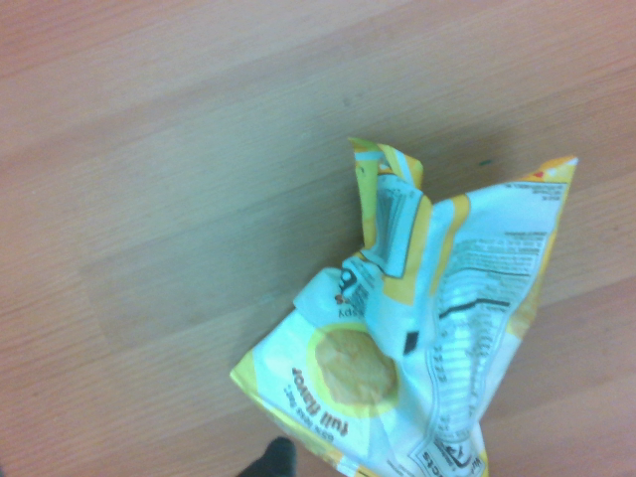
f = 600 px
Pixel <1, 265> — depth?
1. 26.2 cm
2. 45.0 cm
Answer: 1.
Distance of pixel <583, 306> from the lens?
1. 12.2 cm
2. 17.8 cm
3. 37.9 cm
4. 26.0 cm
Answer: 4.
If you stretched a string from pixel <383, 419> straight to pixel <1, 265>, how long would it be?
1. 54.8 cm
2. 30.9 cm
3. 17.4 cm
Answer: 3.
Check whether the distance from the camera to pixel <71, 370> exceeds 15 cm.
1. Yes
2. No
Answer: 1.
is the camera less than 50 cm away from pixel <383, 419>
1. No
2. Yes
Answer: 2.
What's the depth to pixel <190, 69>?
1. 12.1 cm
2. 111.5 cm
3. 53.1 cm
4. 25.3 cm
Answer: 4.
